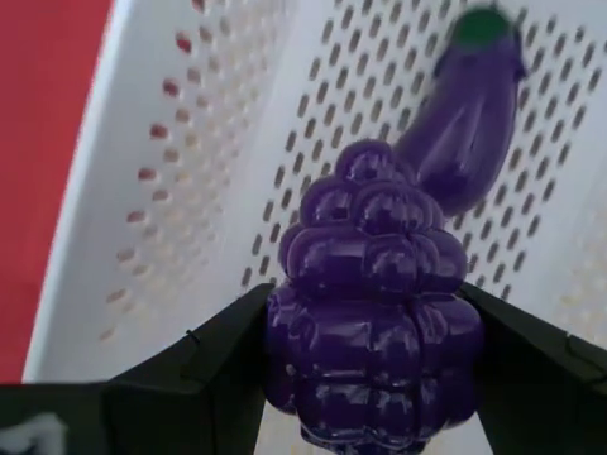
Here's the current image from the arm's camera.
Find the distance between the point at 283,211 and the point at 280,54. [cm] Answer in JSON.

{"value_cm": 5.7}

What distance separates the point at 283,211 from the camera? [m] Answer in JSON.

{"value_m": 0.158}

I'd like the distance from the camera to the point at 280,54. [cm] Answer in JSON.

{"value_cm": 15.1}

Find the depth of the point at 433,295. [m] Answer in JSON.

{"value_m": 0.081}

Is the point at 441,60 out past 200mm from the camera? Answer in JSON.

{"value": false}

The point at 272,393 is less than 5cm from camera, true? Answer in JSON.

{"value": false}

